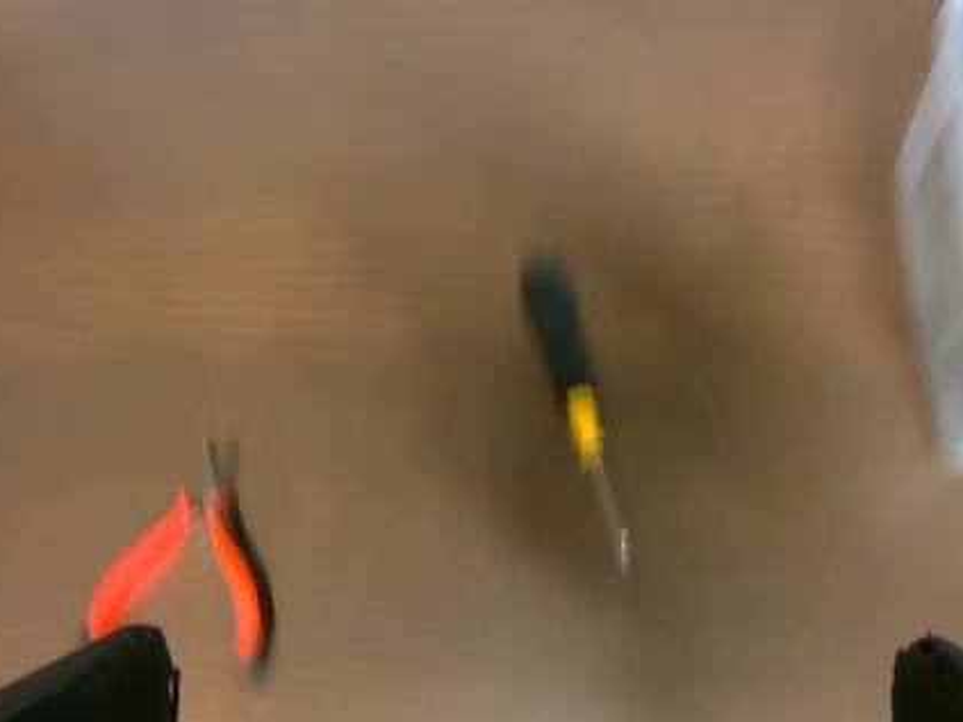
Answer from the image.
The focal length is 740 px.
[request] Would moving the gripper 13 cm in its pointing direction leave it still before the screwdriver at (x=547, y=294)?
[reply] Yep
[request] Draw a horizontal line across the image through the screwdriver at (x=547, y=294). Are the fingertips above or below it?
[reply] Below
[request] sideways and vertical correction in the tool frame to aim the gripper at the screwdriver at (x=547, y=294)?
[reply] Right by 0.5 cm, down by 3.8 cm
